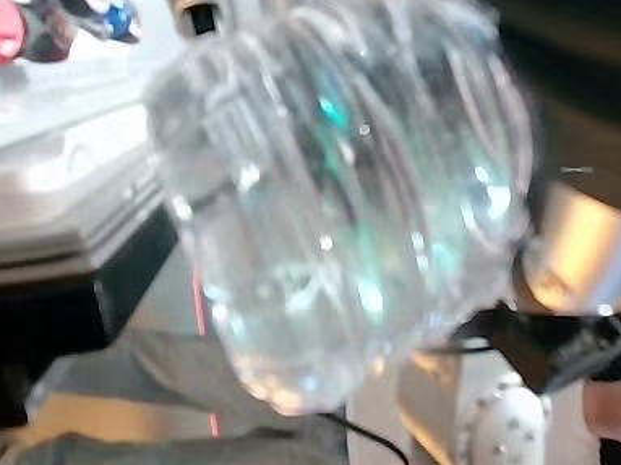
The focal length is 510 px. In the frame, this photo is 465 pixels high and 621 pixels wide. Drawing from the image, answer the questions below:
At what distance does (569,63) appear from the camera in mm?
64

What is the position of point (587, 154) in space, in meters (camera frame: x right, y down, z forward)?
(0.043, -0.012, 0.075)

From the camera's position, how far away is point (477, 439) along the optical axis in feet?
0.878

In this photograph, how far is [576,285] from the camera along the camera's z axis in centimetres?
11.0

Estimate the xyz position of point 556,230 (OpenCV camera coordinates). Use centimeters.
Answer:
(5.0, 0.0, 9.9)

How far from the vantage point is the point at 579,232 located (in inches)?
3.66

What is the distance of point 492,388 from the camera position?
250 mm

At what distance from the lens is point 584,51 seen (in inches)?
2.40

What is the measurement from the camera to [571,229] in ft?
0.309

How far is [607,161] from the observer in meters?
0.074

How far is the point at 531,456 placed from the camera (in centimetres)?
27.2
